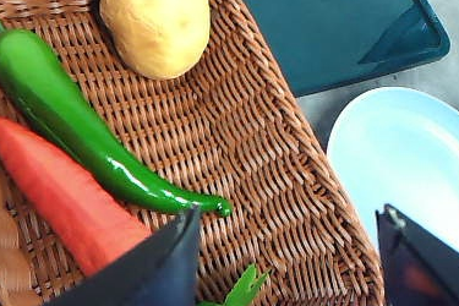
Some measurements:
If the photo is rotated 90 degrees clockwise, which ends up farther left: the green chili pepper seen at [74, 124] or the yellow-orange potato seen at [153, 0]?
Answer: the green chili pepper
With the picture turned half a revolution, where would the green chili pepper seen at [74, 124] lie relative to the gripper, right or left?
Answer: right
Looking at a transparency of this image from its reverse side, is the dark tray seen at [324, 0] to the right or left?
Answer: left
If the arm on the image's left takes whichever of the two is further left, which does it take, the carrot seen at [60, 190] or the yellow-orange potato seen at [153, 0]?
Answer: the carrot
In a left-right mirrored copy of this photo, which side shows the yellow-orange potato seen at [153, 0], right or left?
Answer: right
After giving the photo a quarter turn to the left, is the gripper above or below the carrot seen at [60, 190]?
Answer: above
